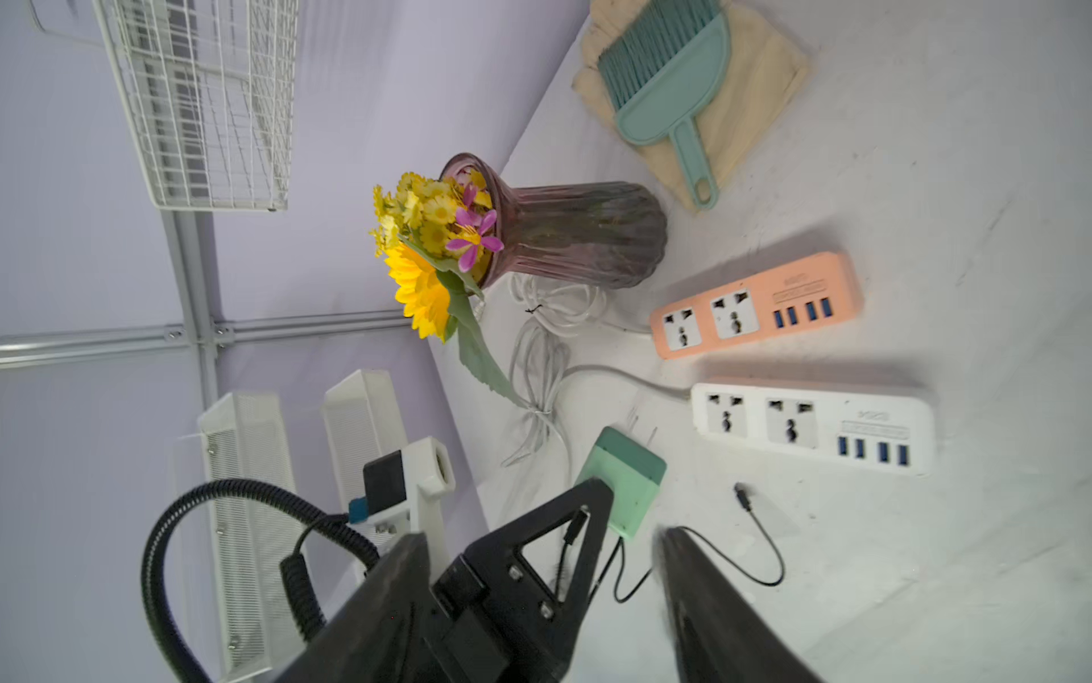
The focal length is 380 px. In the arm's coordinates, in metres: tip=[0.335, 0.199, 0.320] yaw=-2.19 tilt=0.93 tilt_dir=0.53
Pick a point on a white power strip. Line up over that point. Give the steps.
White power strip: at (851, 425)
Spot straight below the gripper: (858, 373)
Error right in the image ~ 0.004 m
Error up in the image ~ -0.030 m
Image right, in the arm's axes = (cos(yaw), sin(yaw)) = (cos(-2.19), sin(-2.19)) = (-0.580, -0.814)
Image up, in the arm's axes = (-sin(yaw), cos(yaw)) = (0.814, -0.580)
Move = error right * image right + error up * image up = 0.004 * (-0.580, -0.814) + (-0.030) * (0.814, -0.580) = (-0.027, 0.014) m
Target = tip + move = (0.335, 0.199) + (-0.027, 0.014) = (0.308, 0.213) m
Length of the move = sqrt((-0.027)**2 + 0.014**2) = 0.030 m
Lined up already (within 0.02 m)? 0.030 >= 0.02, so no
